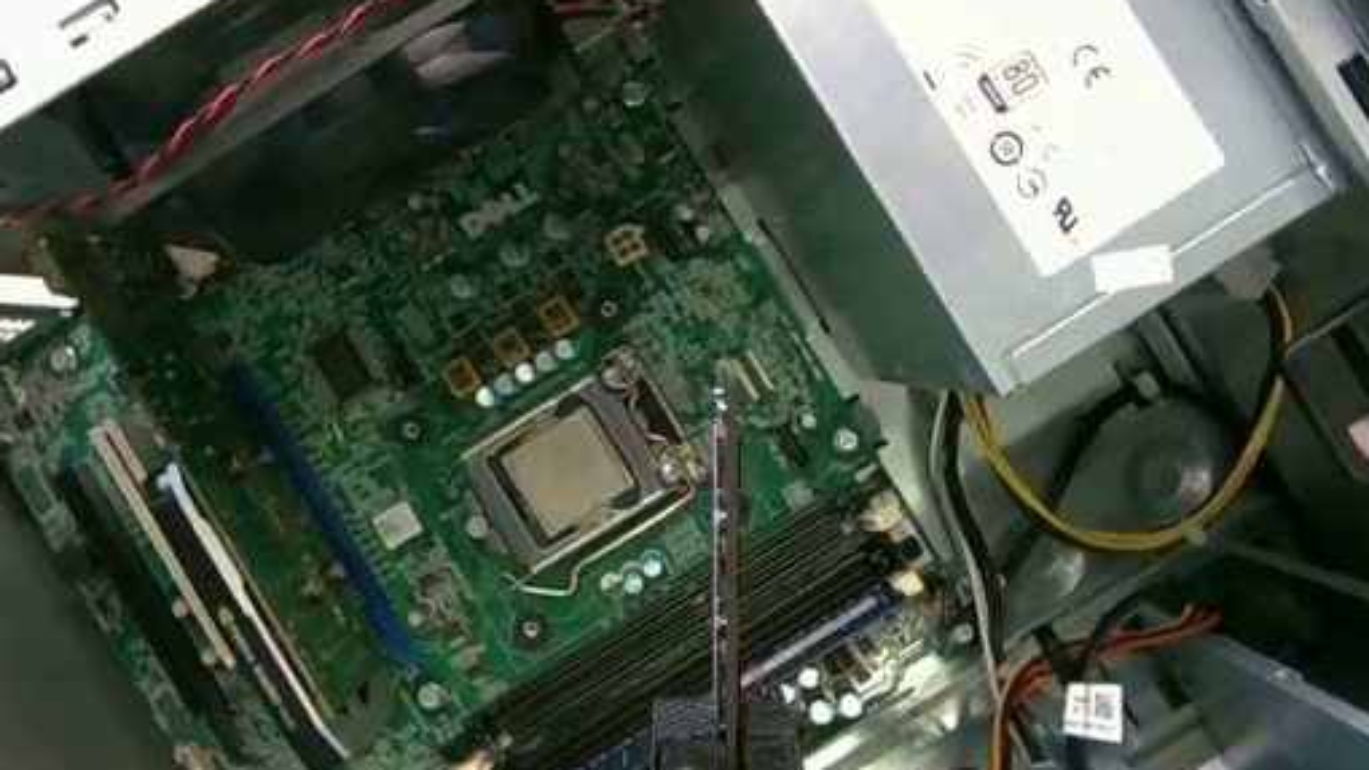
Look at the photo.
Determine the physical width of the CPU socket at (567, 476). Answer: About 6.6 centimeters.
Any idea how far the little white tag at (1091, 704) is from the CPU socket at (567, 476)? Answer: About 16.2 centimeters.
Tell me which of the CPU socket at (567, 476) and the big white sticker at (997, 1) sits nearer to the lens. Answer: The big white sticker.
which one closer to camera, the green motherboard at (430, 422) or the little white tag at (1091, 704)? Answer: The little white tag.
